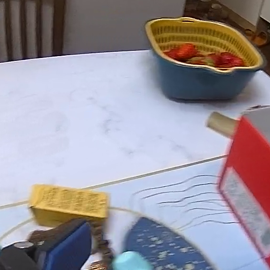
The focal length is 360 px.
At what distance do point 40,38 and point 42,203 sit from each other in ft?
3.147

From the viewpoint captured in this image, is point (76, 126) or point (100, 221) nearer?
point (100, 221)

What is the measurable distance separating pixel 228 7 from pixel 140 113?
2788 mm

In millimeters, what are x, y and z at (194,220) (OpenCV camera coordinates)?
(62, 92, 368)

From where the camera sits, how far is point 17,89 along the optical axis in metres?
0.523

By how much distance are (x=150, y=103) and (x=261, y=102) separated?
7.40 inches

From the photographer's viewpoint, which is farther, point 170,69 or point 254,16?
point 254,16

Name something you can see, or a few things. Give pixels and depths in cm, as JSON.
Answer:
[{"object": "marble table", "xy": [2, 127], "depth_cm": 45.4}, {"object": "yellow carton", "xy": [69, 203], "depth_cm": 33.4}]

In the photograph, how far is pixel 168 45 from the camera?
0.597 meters

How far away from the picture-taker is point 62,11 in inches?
44.20

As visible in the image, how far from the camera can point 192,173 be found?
42.3 cm

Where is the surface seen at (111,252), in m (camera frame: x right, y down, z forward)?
(-0.024, 0.108, 0.317)

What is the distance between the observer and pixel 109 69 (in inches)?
23.14

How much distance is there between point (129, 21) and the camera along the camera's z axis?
1366mm

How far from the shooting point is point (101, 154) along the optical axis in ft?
1.431

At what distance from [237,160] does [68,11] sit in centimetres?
106.9

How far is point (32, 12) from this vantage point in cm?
113.8

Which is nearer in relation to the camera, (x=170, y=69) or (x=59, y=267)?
(x=59, y=267)
